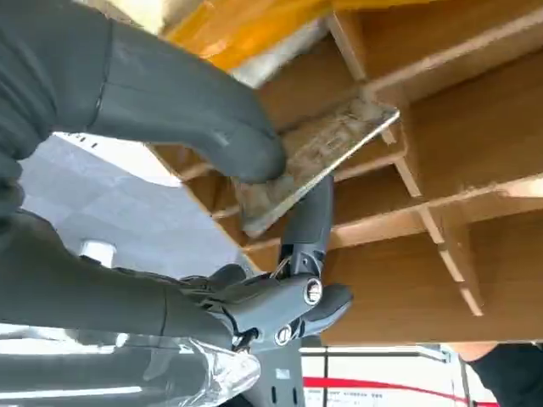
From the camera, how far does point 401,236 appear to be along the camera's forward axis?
221mm

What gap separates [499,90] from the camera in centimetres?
14.0

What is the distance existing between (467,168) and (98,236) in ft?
9.64

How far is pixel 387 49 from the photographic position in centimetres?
12.4

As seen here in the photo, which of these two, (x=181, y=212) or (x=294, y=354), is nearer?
(x=294, y=354)

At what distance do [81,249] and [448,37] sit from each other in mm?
3271

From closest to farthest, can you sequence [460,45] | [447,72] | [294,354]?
[460,45] < [447,72] < [294,354]

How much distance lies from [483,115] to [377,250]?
10.9 cm

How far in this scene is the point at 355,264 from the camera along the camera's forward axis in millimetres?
233

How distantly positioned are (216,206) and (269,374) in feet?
3.76

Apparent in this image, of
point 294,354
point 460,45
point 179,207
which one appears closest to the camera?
point 460,45

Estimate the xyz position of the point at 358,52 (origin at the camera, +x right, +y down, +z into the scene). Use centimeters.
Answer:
(2.9, -5.1, 12.4)

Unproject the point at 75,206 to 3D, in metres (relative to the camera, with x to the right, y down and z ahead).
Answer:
(-1.240, 0.019, 2.325)

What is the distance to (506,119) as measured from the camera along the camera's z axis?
133mm

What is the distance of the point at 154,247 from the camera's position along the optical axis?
2.81 m

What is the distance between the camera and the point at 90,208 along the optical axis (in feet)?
7.62

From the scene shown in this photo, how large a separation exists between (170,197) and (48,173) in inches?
25.82

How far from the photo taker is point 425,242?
0.21 meters

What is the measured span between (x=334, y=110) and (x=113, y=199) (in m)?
2.29

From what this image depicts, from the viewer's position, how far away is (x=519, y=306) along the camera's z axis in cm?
16.6

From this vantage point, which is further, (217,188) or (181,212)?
(181,212)

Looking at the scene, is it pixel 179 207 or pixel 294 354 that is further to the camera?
pixel 179 207

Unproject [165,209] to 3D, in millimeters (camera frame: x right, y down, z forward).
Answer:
(-645, 34, 2246)
